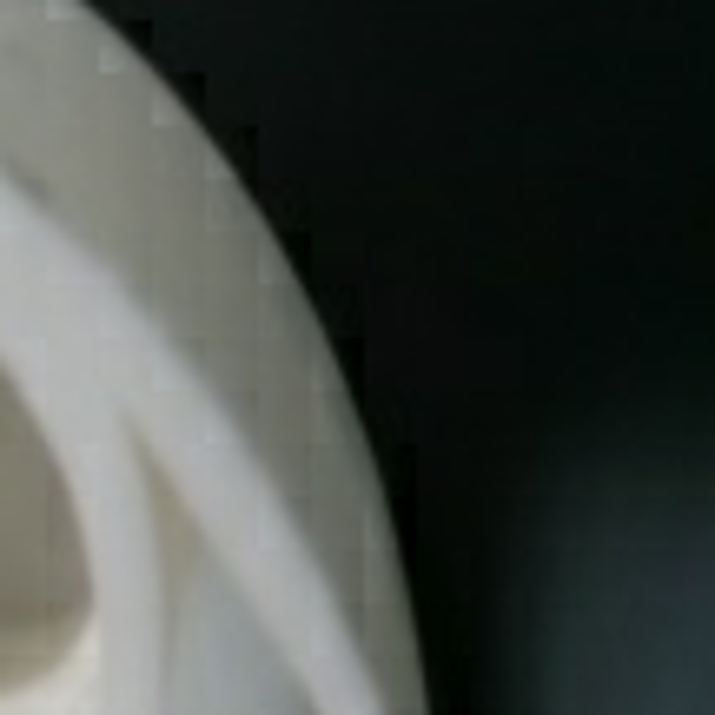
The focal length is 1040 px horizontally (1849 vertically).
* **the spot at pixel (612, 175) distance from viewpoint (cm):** 8.8
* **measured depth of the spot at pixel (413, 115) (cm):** 8.7
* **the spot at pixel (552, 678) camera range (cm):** 9.6
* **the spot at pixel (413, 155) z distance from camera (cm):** 8.7
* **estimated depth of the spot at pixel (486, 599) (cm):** 9.4
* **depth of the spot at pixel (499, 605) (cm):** 9.4
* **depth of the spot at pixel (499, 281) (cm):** 8.9
